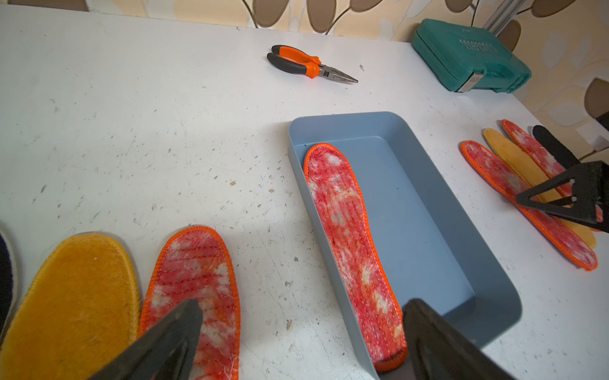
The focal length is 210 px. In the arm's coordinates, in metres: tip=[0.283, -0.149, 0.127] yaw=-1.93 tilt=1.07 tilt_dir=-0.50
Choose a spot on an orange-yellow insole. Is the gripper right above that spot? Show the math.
Orange-yellow insole: at (72, 302)
Going straight down, the gripper lands at: (272, 323)
Offset right in the picture ≈ -0.154 m
Offset up in the picture ≈ 0.012 m
Picture right, in the arm's axes = (cos(yaw), sin(yaw)) = (cos(-1.93), sin(-1.93)) = (-0.352, -0.936)
Picture up, in the arm's axes = (-sin(yaw), cos(yaw)) = (0.936, -0.352)
Move = offset right * picture right + offset up * picture up = -0.154 * (-0.352, -0.936) + 0.012 * (0.936, -0.352) = (0.065, 0.140) m
Target = tip + move = (0.283, -0.149) + (0.065, 0.140) = (0.348, -0.009) m
Distance to move = sqrt(0.065^2 + 0.140^2) = 0.154 m
Lined up (within 0.02 m)? 0.154 >= 0.02, so no
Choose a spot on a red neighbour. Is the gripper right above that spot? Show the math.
Red neighbour: at (194, 279)
Going straight down, the gripper lands at: (272, 323)
Offset right in the picture ≈ -0.072 m
Offset up in the picture ≈ 0.031 m
Picture right, in the arm's axes = (cos(yaw), sin(yaw)) = (cos(-1.93), sin(-1.93)) = (-0.352, -0.936)
Picture up, in the arm's axes = (-sin(yaw), cos(yaw)) = (0.936, -0.352)
Move = offset right * picture right + offset up * picture up = -0.072 * (-0.352, -0.936) + 0.031 * (0.936, -0.352) = (0.054, 0.056) m
Target = tip + move = (0.283, -0.149) + (0.054, 0.056) = (0.337, -0.093) m
Distance to move = sqrt(0.054^2 + 0.056^2) = 0.078 m
Lined up (within 0.02 m)? 0.078 >= 0.02, so no
